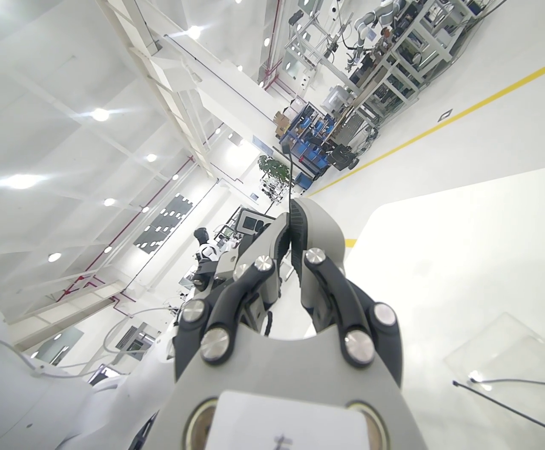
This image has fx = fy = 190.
Operator: Quick one: depth of point (142, 235) in feet? Leave out the unit.
Robot: 21.0
Operator: Checking: how far is point (372, 199) from point (286, 273) in feet? Leave out the unit.
Robot: 5.8
Operator: What is the true 3D distance from point (300, 116) to point (70, 160) in feet? Leave out the unit.
Robot: 16.3
Operator: From the camera's point of view, which is nearer: point (430, 60) or point (394, 258)?
Robot: point (394, 258)
